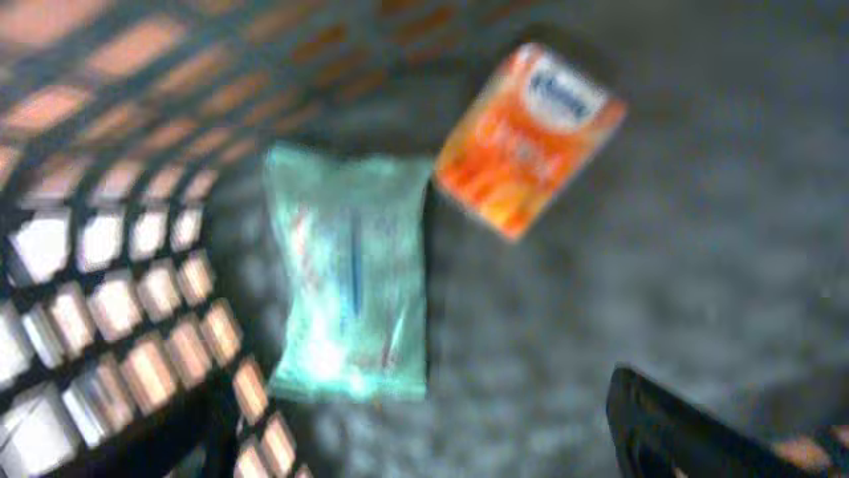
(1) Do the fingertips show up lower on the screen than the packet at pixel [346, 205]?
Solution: Yes.
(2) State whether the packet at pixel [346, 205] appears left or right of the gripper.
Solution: With respect to the fingers, the packet at pixel [346, 205] is located on the left.
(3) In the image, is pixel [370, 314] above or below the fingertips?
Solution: Pixel [370, 314] appears above the fingertips in the image.
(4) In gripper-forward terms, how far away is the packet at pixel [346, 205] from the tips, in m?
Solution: The gripper's remaining advance to be level with the packet at pixel [346, 205] is 0.123m.
